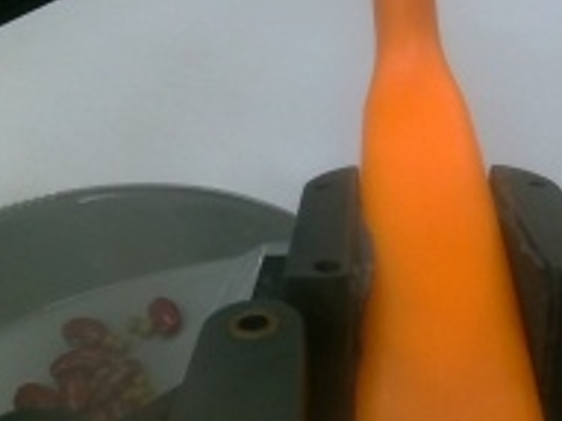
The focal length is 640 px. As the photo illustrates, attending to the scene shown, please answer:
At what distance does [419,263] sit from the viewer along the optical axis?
88 mm

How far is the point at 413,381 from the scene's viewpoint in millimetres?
76

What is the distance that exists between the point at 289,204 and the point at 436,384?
6.42 inches

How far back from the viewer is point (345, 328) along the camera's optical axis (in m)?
0.079

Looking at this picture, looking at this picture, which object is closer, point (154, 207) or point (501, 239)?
point (501, 239)

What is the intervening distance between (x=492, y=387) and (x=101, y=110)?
290 millimetres

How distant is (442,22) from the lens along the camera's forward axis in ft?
1.049

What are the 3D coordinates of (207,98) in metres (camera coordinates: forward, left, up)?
(0.314, 0.034, 0.054)

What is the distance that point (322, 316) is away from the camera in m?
0.078

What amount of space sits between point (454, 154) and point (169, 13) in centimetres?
34.3

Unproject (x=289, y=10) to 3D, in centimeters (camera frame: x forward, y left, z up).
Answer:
(37.8, -0.6, 11.9)

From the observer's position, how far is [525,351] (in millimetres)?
78

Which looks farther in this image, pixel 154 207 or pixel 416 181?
pixel 154 207

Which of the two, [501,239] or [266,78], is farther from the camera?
[266,78]

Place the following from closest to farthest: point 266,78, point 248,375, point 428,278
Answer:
point 248,375 → point 428,278 → point 266,78

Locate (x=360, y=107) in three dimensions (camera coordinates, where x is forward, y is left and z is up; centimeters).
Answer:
(27.5, -3.5, 4.5)

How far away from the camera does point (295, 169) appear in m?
0.252

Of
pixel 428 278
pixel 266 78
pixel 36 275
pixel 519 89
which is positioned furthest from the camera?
pixel 266 78

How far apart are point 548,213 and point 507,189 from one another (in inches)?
0.43

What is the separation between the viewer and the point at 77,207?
22.0 centimetres

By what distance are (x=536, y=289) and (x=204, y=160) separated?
20.8 cm

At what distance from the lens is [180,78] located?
0.338m
